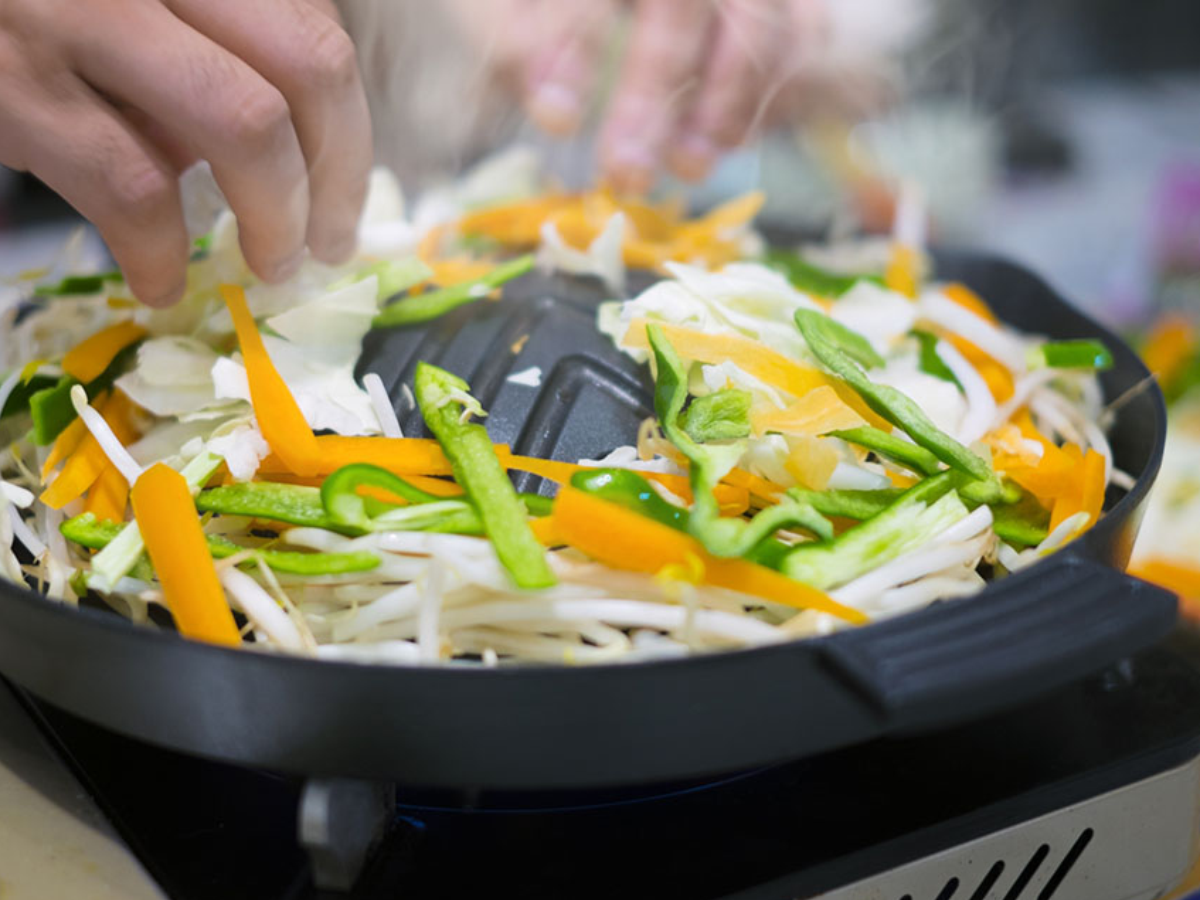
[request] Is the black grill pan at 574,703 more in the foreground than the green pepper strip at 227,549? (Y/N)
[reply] Y
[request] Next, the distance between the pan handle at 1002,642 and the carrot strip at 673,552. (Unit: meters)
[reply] approximately 0.077 meters
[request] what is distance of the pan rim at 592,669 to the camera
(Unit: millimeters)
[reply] approximately 352 millimeters
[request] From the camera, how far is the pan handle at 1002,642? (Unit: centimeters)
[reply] approximately 36.1 centimeters
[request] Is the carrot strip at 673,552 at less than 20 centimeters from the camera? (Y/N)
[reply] N
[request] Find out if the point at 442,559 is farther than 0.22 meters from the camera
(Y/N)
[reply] Y
